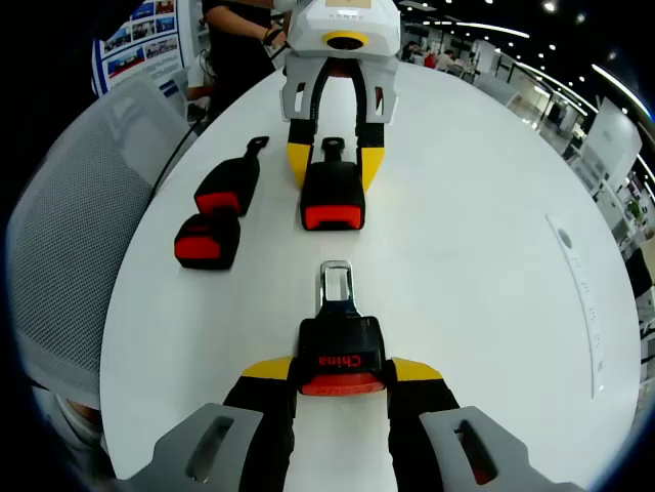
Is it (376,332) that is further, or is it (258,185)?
(258,185)

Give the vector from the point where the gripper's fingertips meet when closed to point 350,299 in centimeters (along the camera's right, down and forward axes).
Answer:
(0.6, -3.2, 1.6)

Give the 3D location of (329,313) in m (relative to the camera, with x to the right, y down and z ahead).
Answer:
(-0.004, 0.036, 0.130)

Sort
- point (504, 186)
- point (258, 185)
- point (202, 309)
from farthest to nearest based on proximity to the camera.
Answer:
point (504, 186) > point (258, 185) > point (202, 309)

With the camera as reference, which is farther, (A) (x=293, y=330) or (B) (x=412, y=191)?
(B) (x=412, y=191)

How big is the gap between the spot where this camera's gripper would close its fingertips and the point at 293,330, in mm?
37

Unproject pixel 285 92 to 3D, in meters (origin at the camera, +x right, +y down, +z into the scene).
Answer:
(-0.043, -0.138, 0.145)

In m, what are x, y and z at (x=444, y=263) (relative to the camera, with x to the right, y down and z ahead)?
(0.094, 0.009, 0.171)

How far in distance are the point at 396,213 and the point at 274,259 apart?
4.67 inches

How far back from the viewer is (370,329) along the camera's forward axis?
4.58 inches

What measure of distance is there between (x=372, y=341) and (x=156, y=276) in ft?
0.653

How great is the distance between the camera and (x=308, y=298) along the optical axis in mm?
153

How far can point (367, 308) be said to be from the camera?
151mm

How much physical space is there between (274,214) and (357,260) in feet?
0.288

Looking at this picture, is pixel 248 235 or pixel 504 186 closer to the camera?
pixel 248 235

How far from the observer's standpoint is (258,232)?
0.599 feet

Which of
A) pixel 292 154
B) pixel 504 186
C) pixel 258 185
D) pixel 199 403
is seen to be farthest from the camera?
pixel 504 186

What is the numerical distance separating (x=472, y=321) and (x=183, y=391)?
0.760 ft

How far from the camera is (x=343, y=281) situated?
158mm

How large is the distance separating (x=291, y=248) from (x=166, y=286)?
12.4 cm

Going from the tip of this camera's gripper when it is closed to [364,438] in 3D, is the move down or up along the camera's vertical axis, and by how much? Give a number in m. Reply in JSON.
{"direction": "down", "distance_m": 0.057}

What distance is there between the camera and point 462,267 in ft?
0.559

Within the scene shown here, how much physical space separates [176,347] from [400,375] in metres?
0.161

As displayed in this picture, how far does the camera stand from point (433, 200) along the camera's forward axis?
0.695 feet

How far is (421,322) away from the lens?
0.145 m

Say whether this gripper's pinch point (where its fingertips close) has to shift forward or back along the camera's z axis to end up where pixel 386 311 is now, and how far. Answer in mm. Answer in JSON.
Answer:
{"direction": "forward", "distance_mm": 24}

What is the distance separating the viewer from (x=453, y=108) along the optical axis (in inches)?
16.84
